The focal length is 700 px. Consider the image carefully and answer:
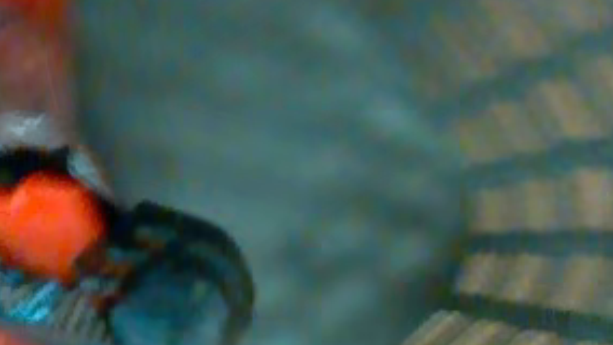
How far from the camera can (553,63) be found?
230 millimetres

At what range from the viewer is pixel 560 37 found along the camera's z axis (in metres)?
0.222

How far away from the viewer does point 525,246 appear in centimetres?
26.0

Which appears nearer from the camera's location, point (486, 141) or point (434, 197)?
point (486, 141)

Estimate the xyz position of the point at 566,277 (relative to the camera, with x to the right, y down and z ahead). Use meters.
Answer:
(0.081, 0.034, 0.237)

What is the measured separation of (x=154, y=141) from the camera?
0.263 metres

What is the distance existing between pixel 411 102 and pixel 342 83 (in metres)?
0.028

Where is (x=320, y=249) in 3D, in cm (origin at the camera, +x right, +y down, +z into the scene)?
(0.5, 3.0, 27.8)

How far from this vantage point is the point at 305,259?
0.276m

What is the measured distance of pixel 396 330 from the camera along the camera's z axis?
0.913 feet

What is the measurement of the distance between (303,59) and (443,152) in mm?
66

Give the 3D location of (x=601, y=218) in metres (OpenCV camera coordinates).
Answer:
(0.089, 0.015, 0.233)

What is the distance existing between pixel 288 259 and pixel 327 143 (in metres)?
0.048

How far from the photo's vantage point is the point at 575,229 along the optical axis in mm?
241

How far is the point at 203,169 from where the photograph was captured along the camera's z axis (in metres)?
0.268

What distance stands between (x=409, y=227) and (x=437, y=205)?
14mm

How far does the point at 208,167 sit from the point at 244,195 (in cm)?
1.8

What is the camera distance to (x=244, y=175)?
0.273 metres

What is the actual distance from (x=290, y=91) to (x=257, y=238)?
0.059m
